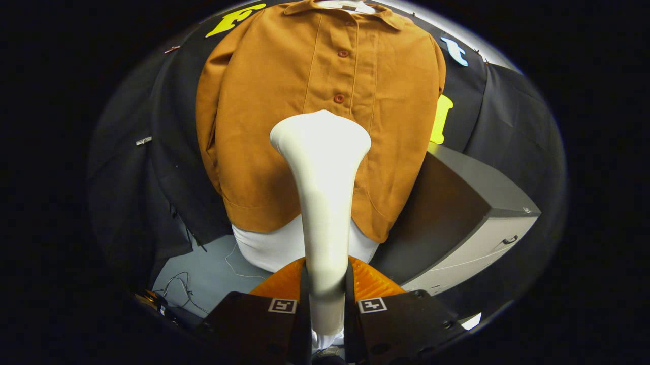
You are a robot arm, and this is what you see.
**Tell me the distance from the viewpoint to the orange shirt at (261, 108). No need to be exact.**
19 cm.

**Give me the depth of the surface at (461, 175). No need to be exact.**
17 cm or so.

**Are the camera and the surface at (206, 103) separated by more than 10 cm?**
yes

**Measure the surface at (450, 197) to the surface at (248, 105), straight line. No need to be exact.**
32 cm

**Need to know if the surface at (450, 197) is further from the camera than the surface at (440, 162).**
no

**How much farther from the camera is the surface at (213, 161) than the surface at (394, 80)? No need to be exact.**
My estimate is 7 cm.

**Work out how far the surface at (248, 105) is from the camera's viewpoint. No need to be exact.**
19 cm, roughly.

